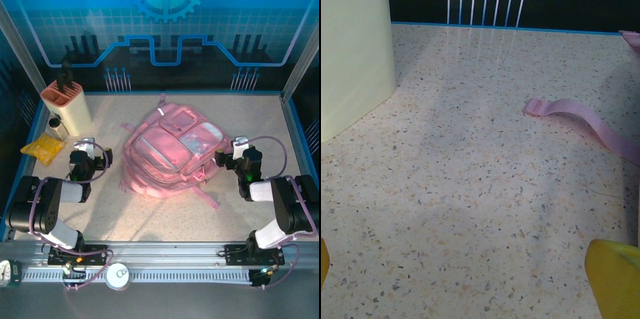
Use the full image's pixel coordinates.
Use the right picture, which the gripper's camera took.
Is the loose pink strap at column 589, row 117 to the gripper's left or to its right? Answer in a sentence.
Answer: In the photo, the loose pink strap at column 589, row 117 is found to the right of the gripper.
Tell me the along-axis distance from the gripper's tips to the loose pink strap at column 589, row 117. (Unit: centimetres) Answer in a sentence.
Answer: The forward distance from the fingertips along the gripper's pointing direction to the loose pink strap at column 589, row 117 is 16.2 cm.
